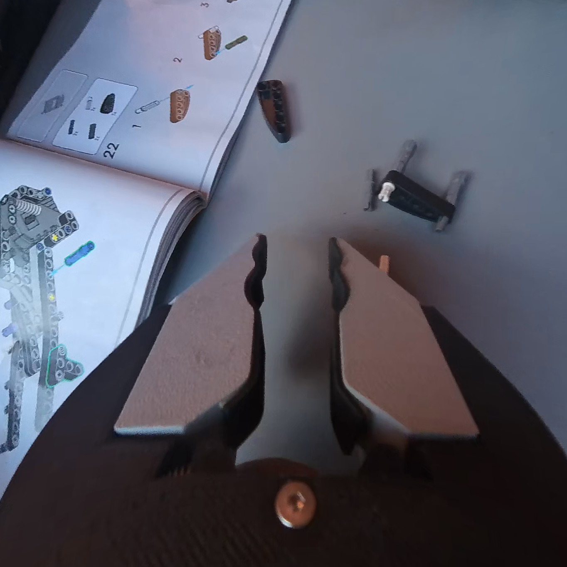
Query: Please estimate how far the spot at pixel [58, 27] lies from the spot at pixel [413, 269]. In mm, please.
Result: 279 mm
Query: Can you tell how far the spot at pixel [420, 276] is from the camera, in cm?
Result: That's 16.3 cm.
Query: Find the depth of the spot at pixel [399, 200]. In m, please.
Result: Depth: 0.166 m.
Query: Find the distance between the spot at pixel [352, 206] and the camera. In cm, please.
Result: Roughly 17.6 cm from the viewpoint.
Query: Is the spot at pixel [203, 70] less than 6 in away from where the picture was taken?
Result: nope
